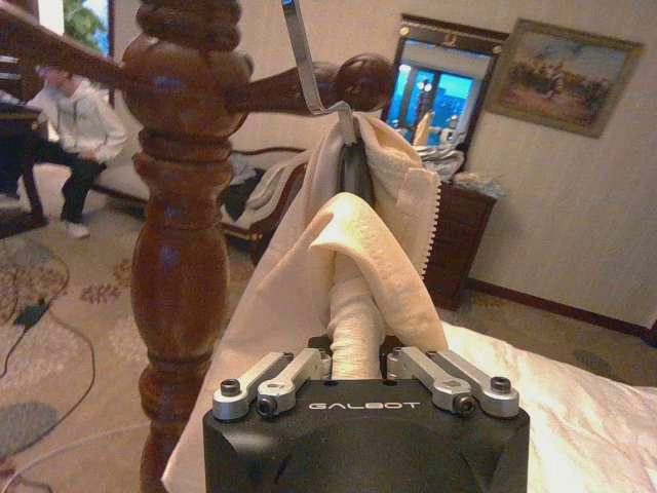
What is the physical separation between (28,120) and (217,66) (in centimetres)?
302.9

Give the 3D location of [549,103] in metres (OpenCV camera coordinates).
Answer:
(1.584, -1.074, 2.897)

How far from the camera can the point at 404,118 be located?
311.5 centimetres

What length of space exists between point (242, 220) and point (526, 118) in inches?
86.96

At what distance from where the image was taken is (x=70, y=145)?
2773 millimetres

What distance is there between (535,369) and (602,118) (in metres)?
2.34

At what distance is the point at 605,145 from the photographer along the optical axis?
9.573 feet

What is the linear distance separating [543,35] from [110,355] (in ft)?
10.88

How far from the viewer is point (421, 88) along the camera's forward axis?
3.02 metres

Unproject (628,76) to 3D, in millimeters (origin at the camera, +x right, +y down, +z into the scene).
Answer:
(2041, -1200, 2742)

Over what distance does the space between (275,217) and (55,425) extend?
1694 millimetres

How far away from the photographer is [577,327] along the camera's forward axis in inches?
128.98

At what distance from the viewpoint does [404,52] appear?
2949 mm

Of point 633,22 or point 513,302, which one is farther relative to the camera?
point 513,302

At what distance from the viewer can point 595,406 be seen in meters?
1.30

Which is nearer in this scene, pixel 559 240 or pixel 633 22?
pixel 633 22

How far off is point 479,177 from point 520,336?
1.20 meters

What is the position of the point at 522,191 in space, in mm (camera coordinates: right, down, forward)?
(1502, -473, 3155)

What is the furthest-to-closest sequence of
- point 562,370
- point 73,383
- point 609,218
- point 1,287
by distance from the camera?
point 609,218
point 1,287
point 73,383
point 562,370

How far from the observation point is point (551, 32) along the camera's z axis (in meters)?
2.75

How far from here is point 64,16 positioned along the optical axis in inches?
156.99

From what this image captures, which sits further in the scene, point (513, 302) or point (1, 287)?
point (513, 302)

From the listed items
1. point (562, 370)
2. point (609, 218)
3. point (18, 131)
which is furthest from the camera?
point (609, 218)
